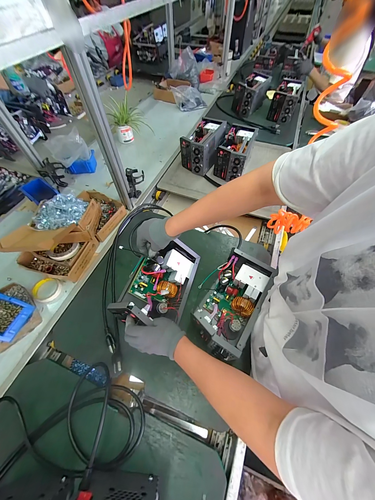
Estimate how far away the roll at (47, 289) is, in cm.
66.0
